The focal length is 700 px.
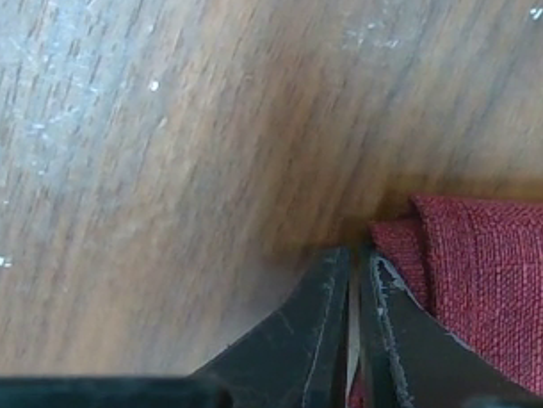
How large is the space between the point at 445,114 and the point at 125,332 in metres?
0.084

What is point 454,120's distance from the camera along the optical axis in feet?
0.475

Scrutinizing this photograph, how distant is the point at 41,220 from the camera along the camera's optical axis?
0.149 meters

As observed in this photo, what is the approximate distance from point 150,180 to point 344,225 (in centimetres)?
4.2

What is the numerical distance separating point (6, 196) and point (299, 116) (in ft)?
0.200

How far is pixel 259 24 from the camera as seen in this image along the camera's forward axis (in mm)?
137

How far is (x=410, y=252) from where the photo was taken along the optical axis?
0.459 ft

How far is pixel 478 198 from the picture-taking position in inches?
5.95

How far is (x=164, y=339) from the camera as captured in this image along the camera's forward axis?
0.160 metres

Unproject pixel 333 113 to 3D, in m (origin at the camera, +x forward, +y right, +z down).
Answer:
(0.143, 0.013, -0.019)

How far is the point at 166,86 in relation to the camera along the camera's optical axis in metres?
0.141

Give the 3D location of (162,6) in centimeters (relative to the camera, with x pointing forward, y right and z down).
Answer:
(13.5, -2.0, -3.8)

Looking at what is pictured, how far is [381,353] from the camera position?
0.098 metres

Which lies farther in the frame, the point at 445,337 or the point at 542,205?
the point at 542,205

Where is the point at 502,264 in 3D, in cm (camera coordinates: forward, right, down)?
(14.2, 4.8, 1.3)

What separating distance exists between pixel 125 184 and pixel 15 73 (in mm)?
29

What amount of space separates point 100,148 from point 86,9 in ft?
0.089

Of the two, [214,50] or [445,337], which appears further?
[214,50]

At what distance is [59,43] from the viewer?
13.7 cm
